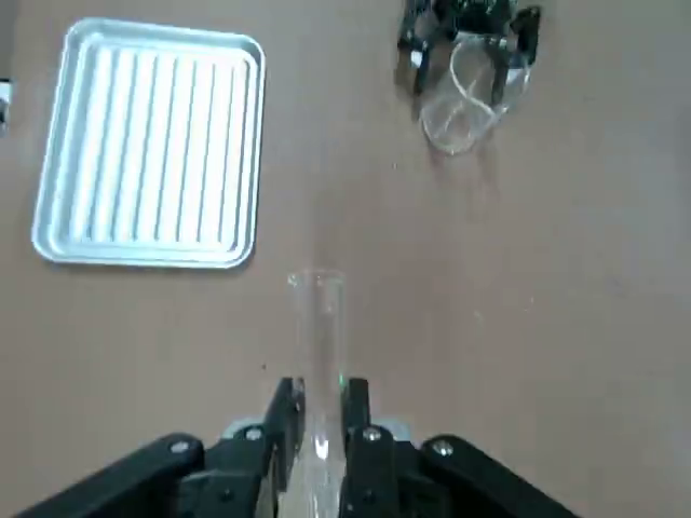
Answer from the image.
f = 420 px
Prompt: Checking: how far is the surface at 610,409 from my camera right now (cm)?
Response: Approx. 44.1 cm

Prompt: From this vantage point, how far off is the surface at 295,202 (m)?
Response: Approx. 0.438 m

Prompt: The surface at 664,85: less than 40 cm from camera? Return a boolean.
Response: False

